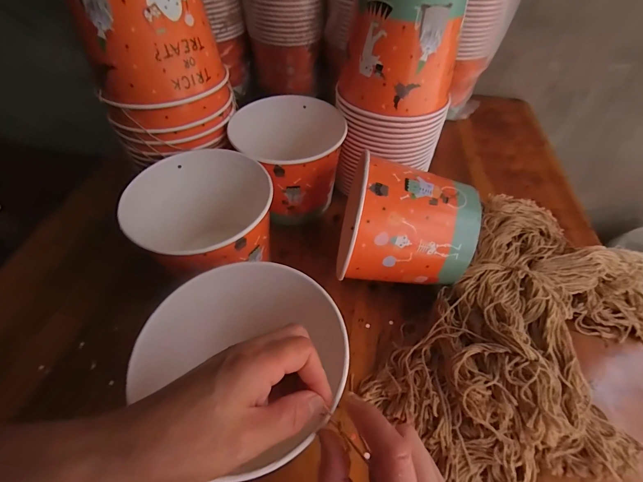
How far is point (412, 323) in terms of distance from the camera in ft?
1.327

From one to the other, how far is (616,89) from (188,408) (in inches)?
40.49

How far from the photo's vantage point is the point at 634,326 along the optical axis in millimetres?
392

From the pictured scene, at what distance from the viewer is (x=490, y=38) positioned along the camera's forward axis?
56.5 cm

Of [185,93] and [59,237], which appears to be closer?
[185,93]

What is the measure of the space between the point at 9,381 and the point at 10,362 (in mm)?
21

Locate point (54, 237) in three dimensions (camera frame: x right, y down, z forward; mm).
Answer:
(-408, -6, 495)

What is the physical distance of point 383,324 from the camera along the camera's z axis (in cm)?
40.8

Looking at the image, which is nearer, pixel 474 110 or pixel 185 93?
pixel 185 93

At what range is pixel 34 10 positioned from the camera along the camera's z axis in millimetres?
927

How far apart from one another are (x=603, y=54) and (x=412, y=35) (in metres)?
0.620

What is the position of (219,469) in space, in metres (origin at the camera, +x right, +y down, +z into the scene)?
(-0.054, 0.121, 0.172)

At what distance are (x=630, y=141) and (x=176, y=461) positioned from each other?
112.9 cm

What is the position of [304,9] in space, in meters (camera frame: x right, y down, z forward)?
(-0.031, -0.422, 0.590)

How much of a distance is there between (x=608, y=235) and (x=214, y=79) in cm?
124.3

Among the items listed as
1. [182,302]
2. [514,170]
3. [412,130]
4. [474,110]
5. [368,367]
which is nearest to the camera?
[182,302]

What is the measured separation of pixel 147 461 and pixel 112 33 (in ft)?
1.264

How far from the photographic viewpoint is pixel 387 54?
1.250 feet

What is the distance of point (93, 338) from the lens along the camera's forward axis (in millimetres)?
400

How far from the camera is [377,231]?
1.122 ft

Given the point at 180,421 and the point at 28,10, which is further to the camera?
the point at 28,10

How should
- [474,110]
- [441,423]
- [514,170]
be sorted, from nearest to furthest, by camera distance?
[441,423] → [514,170] → [474,110]

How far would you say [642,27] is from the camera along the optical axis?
64.6cm
